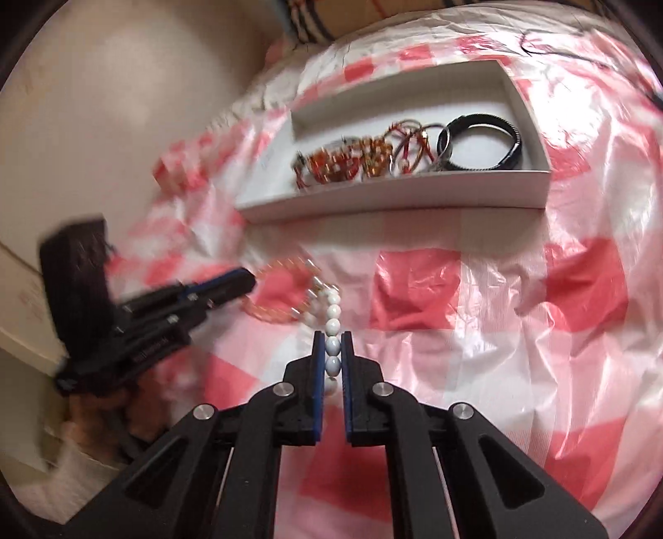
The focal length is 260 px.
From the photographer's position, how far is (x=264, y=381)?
13.9 centimetres

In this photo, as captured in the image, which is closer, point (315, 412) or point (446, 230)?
point (315, 412)

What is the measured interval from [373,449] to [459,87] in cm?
32.2

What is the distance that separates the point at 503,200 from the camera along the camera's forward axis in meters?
0.134

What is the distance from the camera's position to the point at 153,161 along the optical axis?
62.4cm

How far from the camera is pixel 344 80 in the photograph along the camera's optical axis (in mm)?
384

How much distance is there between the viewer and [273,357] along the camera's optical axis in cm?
15.5

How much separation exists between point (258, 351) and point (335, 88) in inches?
17.86

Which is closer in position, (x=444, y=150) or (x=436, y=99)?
(x=444, y=150)

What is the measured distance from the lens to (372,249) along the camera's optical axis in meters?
0.177

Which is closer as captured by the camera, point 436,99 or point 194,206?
point 436,99

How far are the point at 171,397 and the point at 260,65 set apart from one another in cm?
122.9

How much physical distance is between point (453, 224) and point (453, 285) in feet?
0.148

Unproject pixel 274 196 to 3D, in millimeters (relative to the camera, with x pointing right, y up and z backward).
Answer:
(-68, 88, -294)

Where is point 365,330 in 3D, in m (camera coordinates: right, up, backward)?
(0.020, -0.036, -0.151)

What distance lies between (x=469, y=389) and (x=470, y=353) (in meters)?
0.019

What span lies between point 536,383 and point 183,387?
0.259 m

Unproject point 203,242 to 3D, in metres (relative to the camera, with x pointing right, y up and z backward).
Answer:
(-0.174, 0.038, -0.317)

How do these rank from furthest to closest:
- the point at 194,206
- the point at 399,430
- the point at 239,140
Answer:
the point at 194,206 > the point at 239,140 > the point at 399,430

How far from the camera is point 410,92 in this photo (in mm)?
233

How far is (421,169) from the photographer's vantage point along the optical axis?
19.2cm

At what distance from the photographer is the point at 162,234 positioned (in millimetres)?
432

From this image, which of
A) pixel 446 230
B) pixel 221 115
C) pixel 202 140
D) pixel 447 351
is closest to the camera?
pixel 447 351
